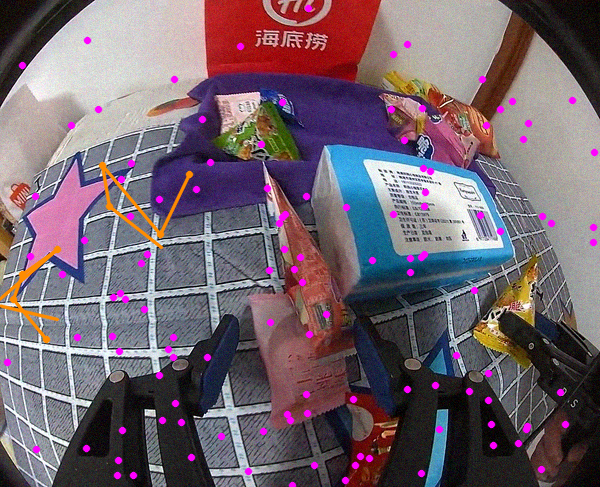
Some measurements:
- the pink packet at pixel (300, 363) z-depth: 102 mm.
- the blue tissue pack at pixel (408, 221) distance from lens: 110 mm.
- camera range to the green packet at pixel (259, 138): 152 mm.
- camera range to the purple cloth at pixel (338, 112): 249 mm.
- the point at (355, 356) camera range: 130 mm.
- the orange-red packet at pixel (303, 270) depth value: 122 mm.
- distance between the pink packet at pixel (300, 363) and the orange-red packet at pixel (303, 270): 48 mm.
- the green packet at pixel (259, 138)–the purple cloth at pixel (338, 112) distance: 160 mm.
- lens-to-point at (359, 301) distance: 139 mm.
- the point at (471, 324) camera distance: 150 mm.
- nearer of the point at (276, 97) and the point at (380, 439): The point at (380, 439).
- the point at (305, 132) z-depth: 216 mm.
